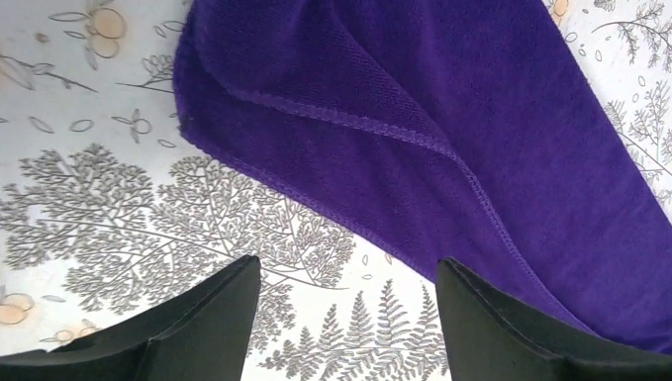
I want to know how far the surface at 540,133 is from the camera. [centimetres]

25.2 centimetres

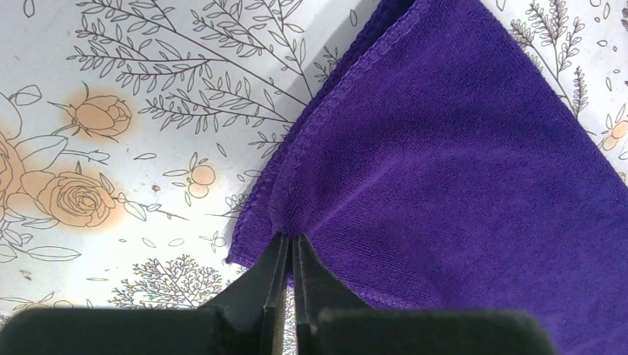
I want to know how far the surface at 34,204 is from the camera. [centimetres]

14.6 centimetres

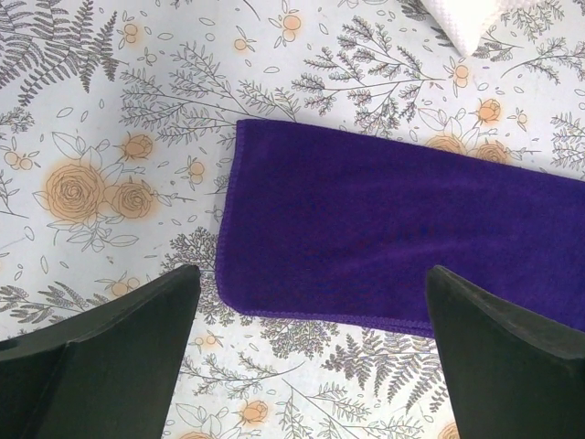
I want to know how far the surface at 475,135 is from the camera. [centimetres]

30.8 centimetres

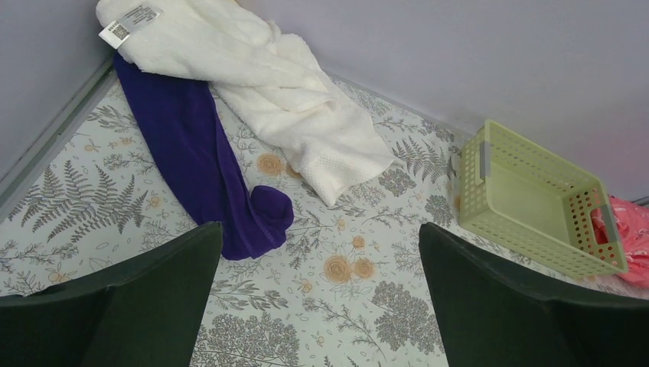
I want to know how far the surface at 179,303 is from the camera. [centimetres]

10.7 centimetres

